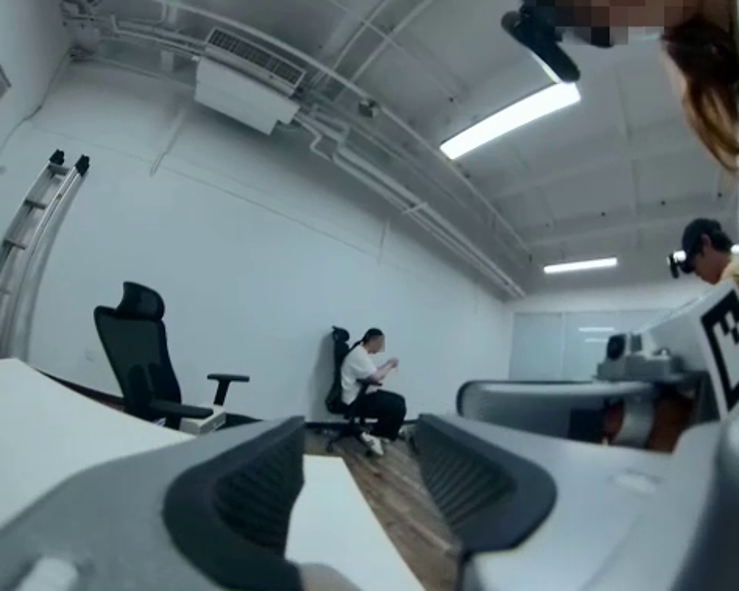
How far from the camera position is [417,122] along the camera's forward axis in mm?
2281

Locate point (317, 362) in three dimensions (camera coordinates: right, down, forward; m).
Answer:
(-0.502, 0.651, 2.178)

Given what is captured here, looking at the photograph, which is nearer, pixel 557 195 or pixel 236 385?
pixel 236 385

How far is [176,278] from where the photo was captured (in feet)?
5.034

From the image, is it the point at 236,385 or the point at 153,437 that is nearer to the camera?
the point at 153,437

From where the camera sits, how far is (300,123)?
183.6 centimetres

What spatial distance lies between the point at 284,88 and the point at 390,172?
1.439 metres

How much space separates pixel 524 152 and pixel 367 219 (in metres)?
2.141

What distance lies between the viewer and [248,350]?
1833mm

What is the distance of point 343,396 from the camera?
1.874 m

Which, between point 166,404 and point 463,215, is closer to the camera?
point 166,404

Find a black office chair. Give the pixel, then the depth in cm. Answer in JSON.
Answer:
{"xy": [144, 359], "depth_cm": 78.2}

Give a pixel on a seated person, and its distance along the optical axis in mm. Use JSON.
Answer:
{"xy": [374, 396], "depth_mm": 1894}

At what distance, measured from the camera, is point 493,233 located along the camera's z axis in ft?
11.308

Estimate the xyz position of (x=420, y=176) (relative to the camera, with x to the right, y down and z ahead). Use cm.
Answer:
(61.3, -141.9, 262.3)

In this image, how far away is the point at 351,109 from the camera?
2000 mm

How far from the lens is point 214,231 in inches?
68.06

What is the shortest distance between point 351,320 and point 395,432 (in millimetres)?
1177

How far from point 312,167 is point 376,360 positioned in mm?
2255
